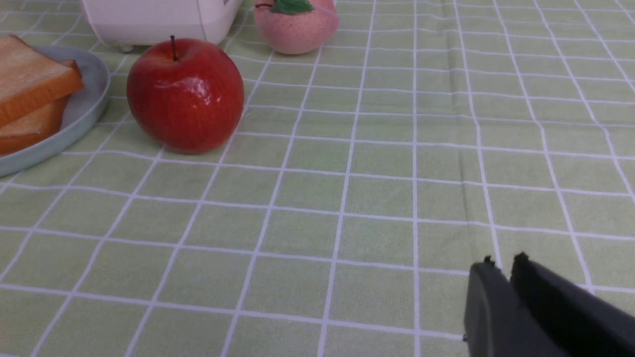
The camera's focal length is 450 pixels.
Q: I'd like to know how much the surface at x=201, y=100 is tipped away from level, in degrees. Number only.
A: 67
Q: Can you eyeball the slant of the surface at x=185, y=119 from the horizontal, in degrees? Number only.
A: 83
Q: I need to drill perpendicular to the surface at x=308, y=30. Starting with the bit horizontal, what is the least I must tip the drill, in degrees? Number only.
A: 7
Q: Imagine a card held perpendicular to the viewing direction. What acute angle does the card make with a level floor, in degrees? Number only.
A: 47
